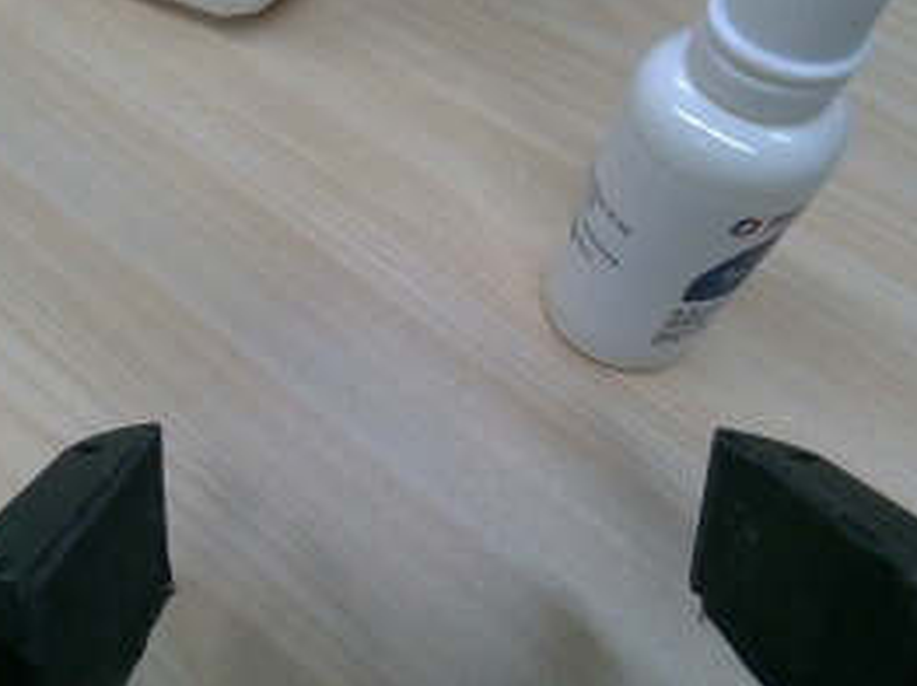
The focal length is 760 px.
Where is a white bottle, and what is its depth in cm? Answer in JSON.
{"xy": [726, 141], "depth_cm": 9.9}
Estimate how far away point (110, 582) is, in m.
0.074
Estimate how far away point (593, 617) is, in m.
0.121
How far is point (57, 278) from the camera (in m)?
0.145
